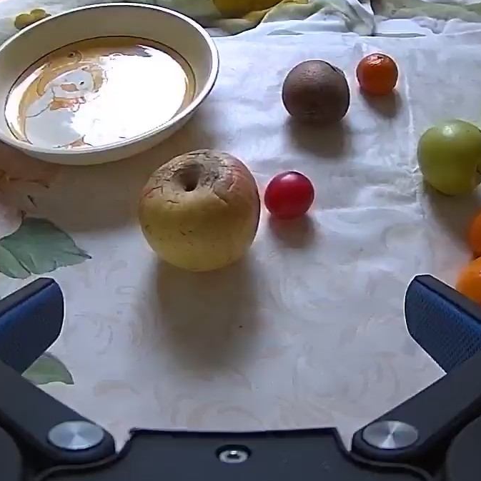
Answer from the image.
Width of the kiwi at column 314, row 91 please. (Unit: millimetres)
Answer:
50 millimetres
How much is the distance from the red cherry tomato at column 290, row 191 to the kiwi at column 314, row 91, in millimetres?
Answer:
89 millimetres
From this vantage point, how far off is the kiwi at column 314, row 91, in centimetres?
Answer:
38.5 centimetres
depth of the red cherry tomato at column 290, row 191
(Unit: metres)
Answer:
0.335 metres
